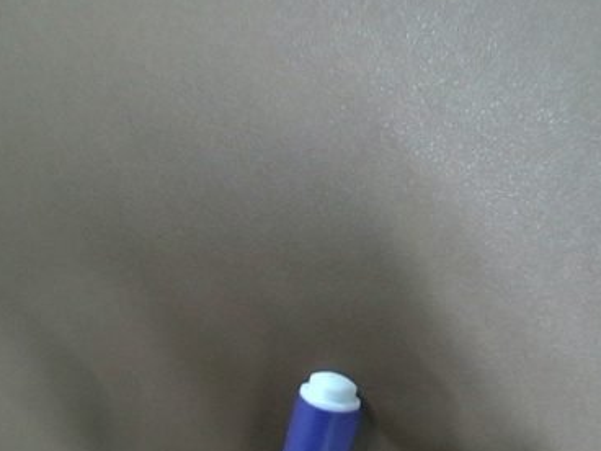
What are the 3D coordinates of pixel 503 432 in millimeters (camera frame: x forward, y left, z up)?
(149, -50, -51)

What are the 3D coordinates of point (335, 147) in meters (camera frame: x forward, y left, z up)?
(0.153, -0.009, 0.018)

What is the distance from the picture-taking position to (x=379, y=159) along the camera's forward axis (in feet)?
0.496

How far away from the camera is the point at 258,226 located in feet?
0.511

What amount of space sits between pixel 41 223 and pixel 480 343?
11.2 centimetres

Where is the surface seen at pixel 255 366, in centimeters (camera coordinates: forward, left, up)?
(15.7, 1.1, -3.5)

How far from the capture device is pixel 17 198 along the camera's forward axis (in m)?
0.164

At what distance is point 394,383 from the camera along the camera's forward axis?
15.3 cm

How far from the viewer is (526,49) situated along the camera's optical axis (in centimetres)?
14.6

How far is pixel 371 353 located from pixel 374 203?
0.121 ft

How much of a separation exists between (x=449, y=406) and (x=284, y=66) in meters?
0.091

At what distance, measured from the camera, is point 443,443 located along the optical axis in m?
0.151

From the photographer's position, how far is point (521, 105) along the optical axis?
0.146m

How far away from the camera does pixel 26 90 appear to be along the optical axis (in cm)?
16.3

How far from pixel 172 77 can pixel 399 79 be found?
0.179 feet

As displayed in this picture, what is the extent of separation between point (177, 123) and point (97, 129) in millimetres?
20

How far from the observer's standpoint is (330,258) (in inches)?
6.05

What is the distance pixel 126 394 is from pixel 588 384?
11.5cm
